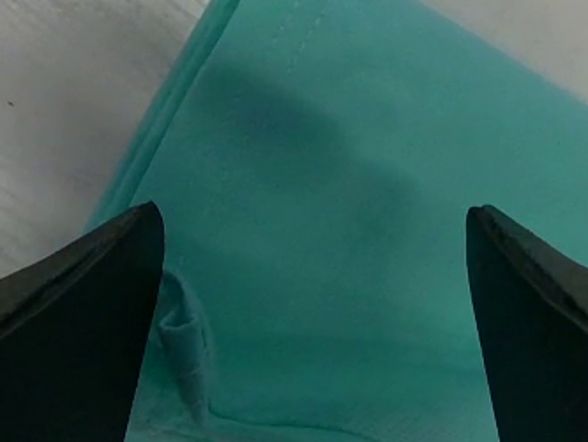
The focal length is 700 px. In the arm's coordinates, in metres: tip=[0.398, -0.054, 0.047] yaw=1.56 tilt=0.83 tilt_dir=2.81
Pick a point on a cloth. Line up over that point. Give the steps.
Cloth: at (484, 167)
Where the gripper would land: (278, 191)
Error right in the image ≈ 0.058 m
Error up in the image ≈ 0.005 m
Image right, in the arm's axes = (cos(yaw), sin(yaw)) = (cos(1.56), sin(1.56)) = (0.011, 1.000)
Image up, in the arm's axes = (-sin(yaw), cos(yaw)) = (-1.000, 0.011)
Move = error right × image right + error up × image up = 0.058 × (0.011, 1.000) + 0.005 × (-1.000, 0.011) = (-0.004, 0.058) m
Goal = tip + move = (0.398, -0.054) + (-0.004, 0.058) = (0.394, 0.004) m
Length of the move = √((-0.004)² + 0.058²) = 0.058 m
Lined up before the move (within 0.02 m)? 0.058 ≥ 0.02, so no
